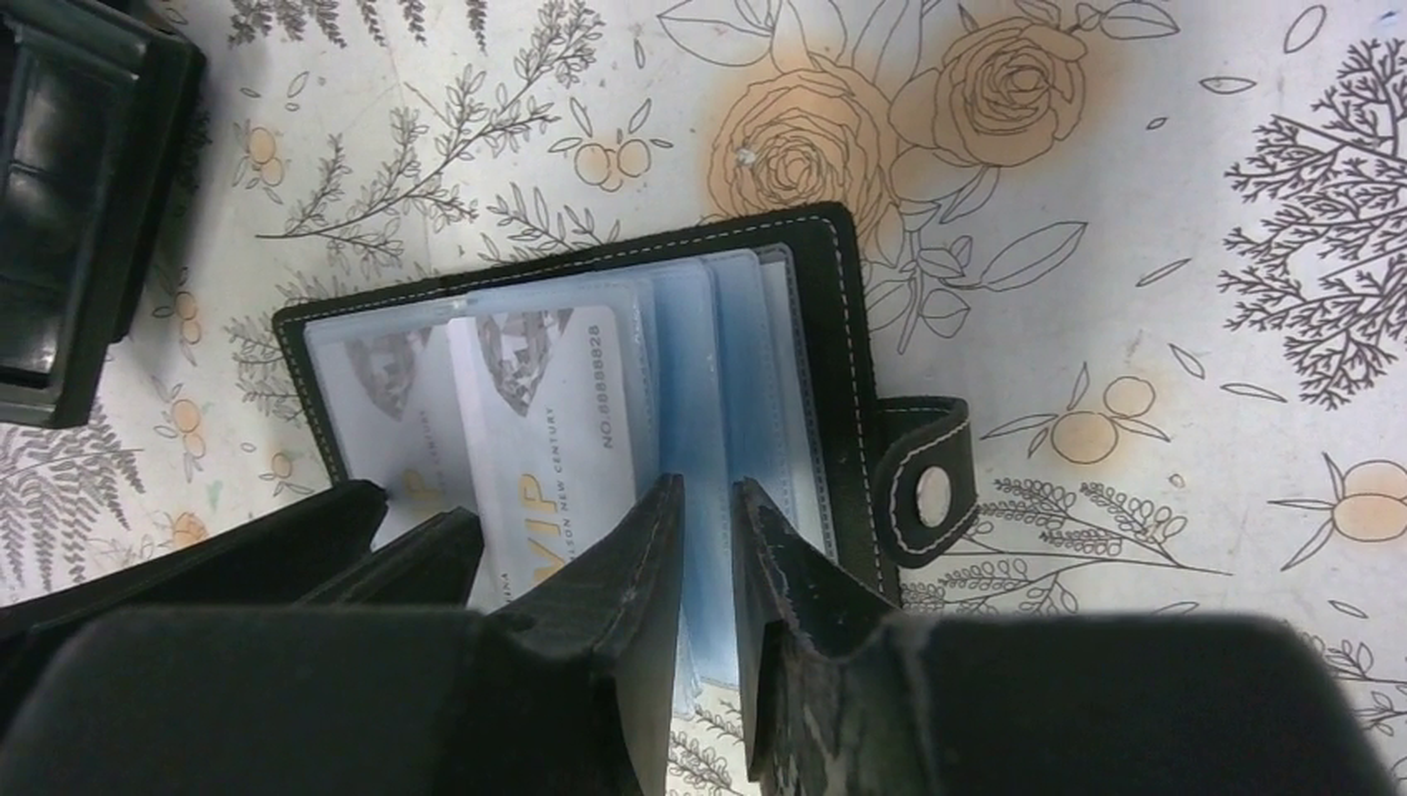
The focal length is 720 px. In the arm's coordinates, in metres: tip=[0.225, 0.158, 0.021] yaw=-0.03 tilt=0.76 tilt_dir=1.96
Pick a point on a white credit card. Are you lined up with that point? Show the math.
White credit card: at (540, 364)
Where the gripper would land if lowered vertically: (715, 487)
Gap right in the image ≈ -0.038 m
Gap up in the image ≈ 0.027 m
Image right, in the arm's axes = (cos(yaw), sin(yaw)) = (cos(-0.03), sin(-0.03)) = (1.000, -0.030)
Image up, in the arm's axes = (-sin(yaw), cos(yaw)) = (0.030, 1.000)
Move = gap right × image right + gap up × image up = -0.038 × (1.000, -0.030) + 0.027 × (0.030, 1.000) = (-0.037, 0.028) m
Target = tip + move = (0.225, 0.158) + (-0.037, 0.028) = (0.188, 0.186) m
Distance to move = √((-0.037)² + 0.028²) = 0.046 m
Lined up (within 0.02 m)? 0.046 ≥ 0.02, so no
